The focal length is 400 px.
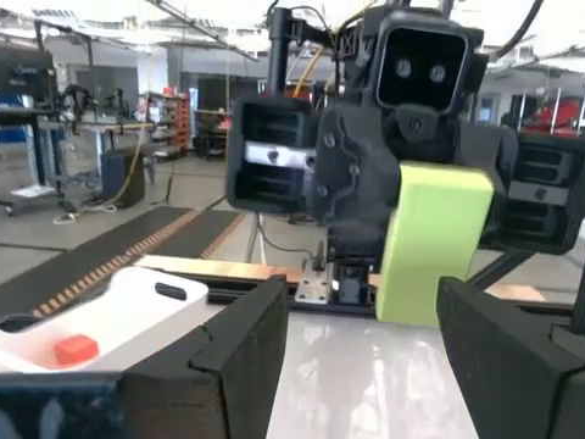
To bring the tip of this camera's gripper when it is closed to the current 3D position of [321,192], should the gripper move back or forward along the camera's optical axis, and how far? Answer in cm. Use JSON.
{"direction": "forward", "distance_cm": 8.8}

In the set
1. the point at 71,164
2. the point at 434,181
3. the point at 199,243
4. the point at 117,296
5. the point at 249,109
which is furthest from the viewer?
the point at 71,164

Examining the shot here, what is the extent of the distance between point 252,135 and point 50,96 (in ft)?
15.284

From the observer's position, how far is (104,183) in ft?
14.499

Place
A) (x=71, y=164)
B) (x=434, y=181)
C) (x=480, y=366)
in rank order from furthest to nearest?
(x=71, y=164), (x=434, y=181), (x=480, y=366)

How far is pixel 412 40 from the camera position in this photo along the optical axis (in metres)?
0.202

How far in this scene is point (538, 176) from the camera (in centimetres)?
20.0

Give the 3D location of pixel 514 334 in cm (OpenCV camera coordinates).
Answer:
(4.1, 2.1, 6.8)

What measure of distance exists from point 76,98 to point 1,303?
2.876 meters

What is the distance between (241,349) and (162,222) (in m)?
4.040

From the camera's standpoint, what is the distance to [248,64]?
16.408 feet

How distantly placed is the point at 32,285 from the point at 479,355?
303.9 centimetres

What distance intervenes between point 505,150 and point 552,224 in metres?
0.057

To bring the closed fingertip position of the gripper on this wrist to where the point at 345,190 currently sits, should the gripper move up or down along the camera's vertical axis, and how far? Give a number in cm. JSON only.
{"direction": "up", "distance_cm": 3.4}

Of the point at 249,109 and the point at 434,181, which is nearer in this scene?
the point at 434,181

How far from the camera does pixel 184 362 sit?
6.2 centimetres

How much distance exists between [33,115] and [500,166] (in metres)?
4.775

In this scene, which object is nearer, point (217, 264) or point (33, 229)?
point (217, 264)

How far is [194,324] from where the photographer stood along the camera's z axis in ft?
1.546

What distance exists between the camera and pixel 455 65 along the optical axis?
20.4cm

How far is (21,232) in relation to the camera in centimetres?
350.3

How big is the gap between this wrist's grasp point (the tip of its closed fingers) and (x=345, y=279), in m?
0.487

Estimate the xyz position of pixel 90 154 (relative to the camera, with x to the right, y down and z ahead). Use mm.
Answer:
(-2341, -760, 4827)

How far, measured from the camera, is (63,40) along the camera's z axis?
492.8 centimetres

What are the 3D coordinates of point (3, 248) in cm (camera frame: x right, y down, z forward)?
(-217.8, 21.8, 317.0)

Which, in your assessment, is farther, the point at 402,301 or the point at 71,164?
the point at 71,164

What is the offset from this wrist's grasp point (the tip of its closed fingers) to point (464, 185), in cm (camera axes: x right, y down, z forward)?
(3.5, -3.1, 1.4)
